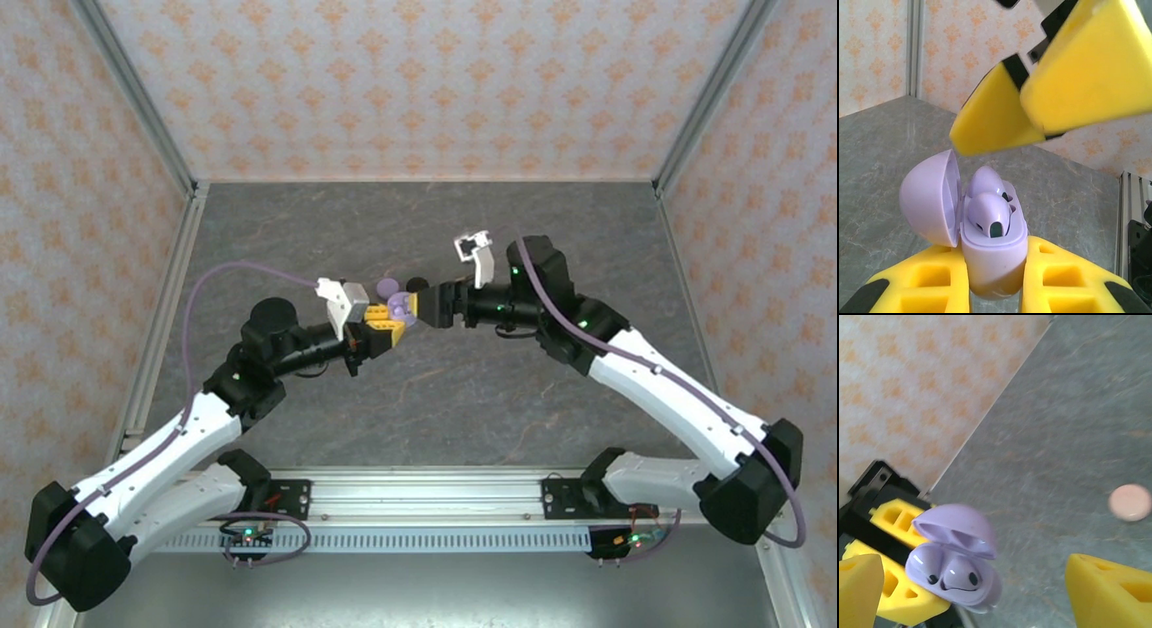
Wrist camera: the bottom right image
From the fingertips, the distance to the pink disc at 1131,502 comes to 308 mm.
